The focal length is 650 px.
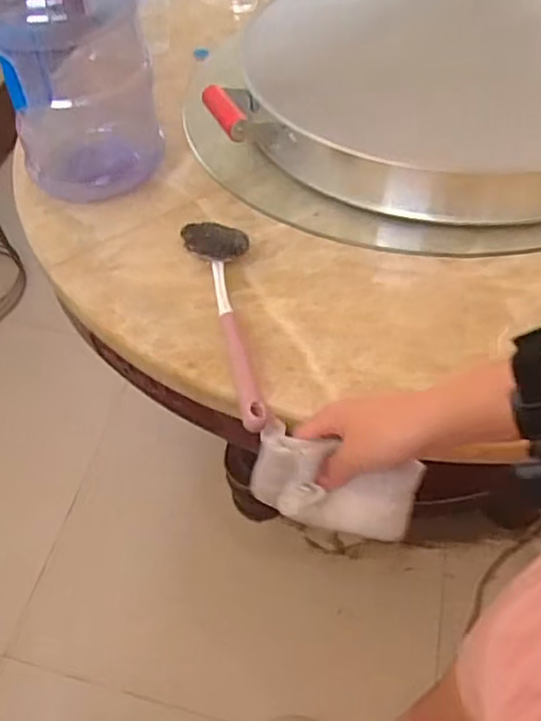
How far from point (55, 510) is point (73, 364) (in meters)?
0.397

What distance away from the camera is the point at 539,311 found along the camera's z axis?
29.80 inches

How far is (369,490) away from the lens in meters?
0.505

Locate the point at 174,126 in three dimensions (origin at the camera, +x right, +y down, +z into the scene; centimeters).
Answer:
(-15.4, -37.4, 103.2)

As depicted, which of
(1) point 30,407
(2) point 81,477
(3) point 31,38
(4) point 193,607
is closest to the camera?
(3) point 31,38

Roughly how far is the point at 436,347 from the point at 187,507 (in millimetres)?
817

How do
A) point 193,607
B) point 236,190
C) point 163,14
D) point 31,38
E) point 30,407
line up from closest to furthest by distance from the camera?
point 31,38 < point 236,190 < point 163,14 < point 193,607 < point 30,407

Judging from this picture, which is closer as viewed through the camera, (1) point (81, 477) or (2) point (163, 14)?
(2) point (163, 14)

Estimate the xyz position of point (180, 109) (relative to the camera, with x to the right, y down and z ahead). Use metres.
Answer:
(-0.149, -0.414, 1.068)

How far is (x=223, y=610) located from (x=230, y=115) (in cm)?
93.6

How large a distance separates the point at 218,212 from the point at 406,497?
534 mm

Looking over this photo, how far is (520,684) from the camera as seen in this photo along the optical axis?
38.3 cm

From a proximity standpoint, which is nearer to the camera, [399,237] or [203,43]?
[399,237]

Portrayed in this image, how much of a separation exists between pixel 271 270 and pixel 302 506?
0.382 metres

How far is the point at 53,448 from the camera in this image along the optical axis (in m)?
1.563

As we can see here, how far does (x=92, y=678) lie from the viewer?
1207 mm

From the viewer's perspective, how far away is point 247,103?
91.5 centimetres

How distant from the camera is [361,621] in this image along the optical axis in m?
1.287

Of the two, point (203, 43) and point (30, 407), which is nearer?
point (203, 43)

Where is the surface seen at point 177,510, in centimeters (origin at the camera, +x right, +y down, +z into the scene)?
(-20.1, 32.0, 138.7)

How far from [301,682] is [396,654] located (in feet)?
0.608

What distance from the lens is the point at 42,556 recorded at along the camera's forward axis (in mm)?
1380

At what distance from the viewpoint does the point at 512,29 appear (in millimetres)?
959
